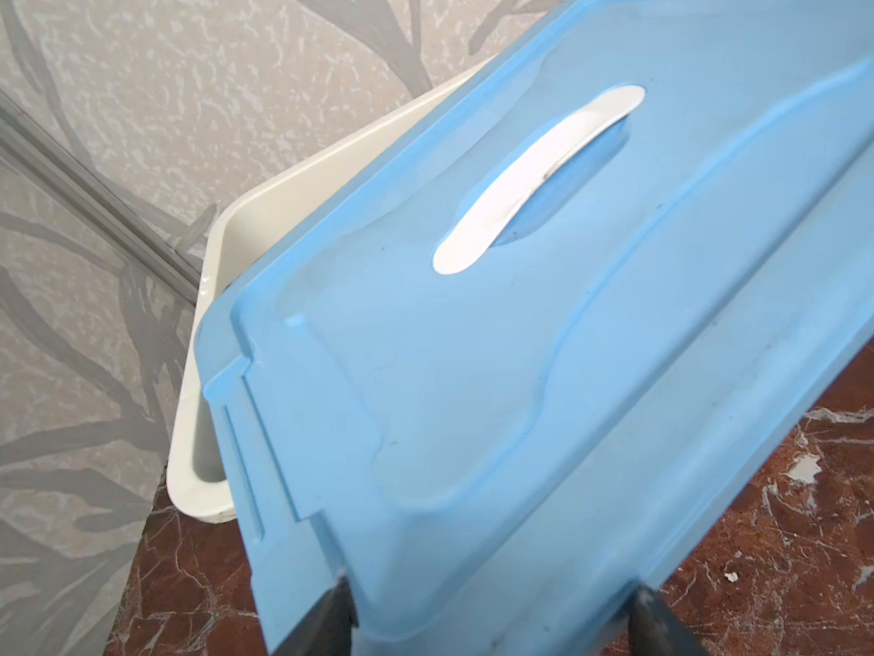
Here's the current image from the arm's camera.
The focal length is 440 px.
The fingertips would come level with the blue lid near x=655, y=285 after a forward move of 6.2 cm.
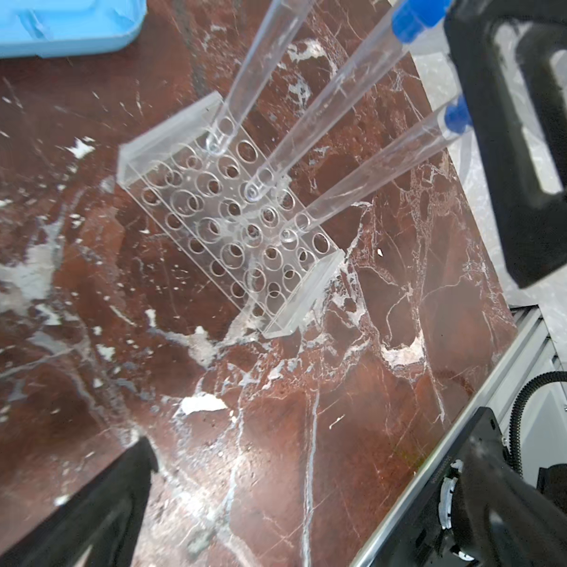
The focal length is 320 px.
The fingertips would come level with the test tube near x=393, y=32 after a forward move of 8.4 cm.
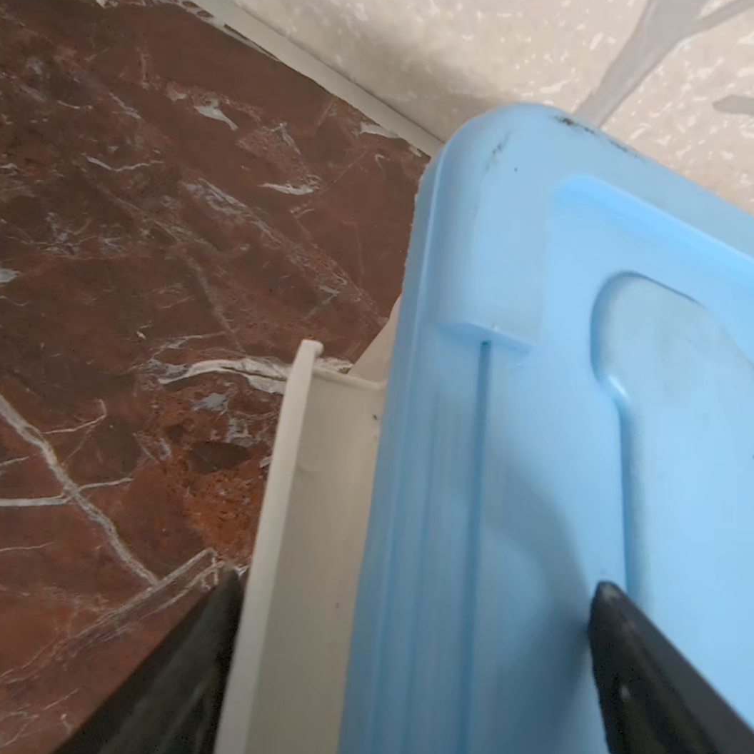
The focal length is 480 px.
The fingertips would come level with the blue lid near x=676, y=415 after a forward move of 3.8 cm.
